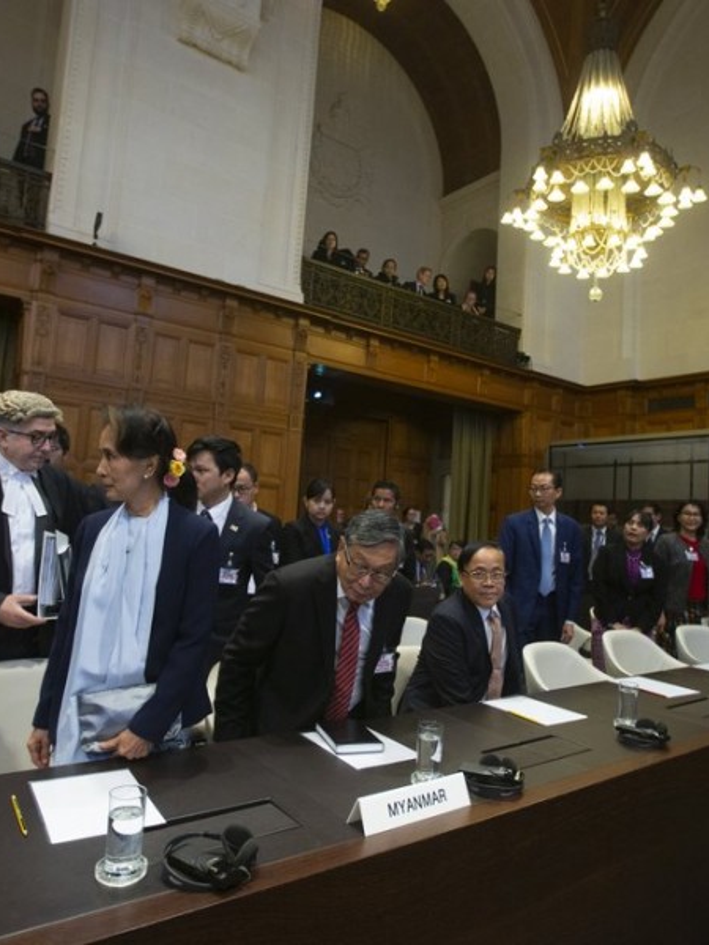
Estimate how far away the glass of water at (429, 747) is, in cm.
154.9
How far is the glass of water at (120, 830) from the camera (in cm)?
108.9
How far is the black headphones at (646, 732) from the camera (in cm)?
192.1
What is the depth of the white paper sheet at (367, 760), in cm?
168.0
